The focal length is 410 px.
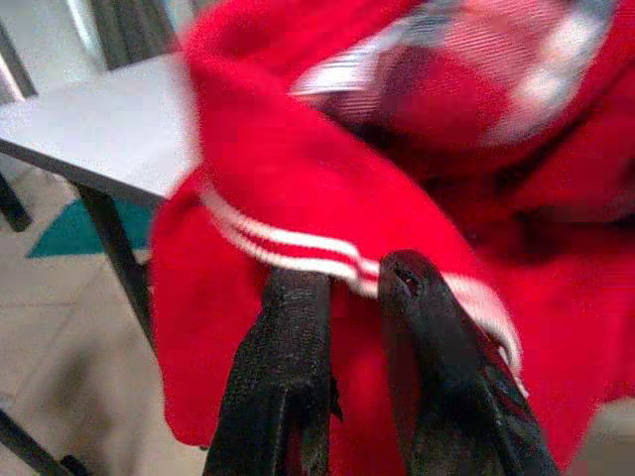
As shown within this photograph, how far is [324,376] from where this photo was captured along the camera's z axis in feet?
0.204

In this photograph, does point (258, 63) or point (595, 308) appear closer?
point (258, 63)

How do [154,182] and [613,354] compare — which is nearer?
[613,354]

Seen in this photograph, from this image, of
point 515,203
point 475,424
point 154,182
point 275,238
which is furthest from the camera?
point 154,182

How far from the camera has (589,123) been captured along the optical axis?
10.8 centimetres

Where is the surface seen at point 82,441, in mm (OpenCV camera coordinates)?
(-503, 426, 835)

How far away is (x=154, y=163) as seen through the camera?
0.287 meters

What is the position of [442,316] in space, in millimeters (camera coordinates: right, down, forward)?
(21, 14, 70)

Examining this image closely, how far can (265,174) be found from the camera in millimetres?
90

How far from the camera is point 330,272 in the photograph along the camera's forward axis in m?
0.084

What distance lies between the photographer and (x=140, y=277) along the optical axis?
543 millimetres

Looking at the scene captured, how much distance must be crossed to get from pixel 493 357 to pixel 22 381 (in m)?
1.168

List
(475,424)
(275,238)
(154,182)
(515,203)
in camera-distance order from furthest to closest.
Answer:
(154,182)
(515,203)
(275,238)
(475,424)

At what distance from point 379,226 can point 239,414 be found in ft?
0.175

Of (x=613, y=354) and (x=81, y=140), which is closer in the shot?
(x=613, y=354)

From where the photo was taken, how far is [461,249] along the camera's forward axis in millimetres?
105

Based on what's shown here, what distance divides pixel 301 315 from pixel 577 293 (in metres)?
0.127

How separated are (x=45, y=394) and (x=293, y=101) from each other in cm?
109.2

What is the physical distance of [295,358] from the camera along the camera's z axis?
62 mm

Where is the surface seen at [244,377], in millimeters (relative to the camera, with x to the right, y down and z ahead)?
(-12, 21, 60)

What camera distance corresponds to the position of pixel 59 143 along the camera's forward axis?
0.329 meters

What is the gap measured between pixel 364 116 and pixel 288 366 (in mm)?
68
